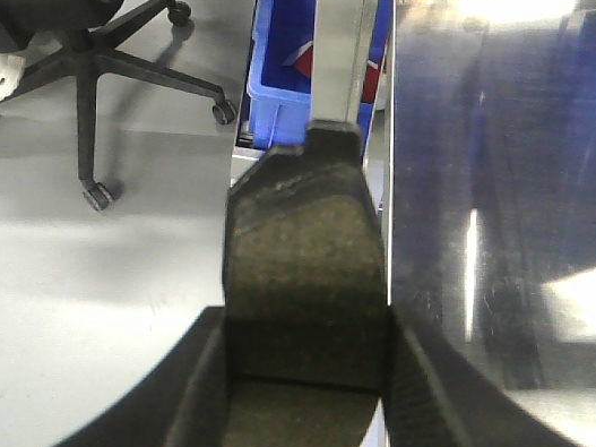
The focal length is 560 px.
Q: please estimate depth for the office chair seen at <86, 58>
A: 133.0 centimeters
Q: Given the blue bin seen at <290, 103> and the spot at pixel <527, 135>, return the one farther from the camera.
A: The blue bin seen at <290, 103>
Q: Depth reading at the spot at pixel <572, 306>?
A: 36.5 centimeters
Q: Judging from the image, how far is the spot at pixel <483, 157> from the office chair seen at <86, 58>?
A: 116.4 centimeters
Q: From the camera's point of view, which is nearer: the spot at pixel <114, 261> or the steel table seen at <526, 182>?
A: The steel table seen at <526, 182>
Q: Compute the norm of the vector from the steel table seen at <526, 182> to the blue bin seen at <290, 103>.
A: 46.2 centimeters
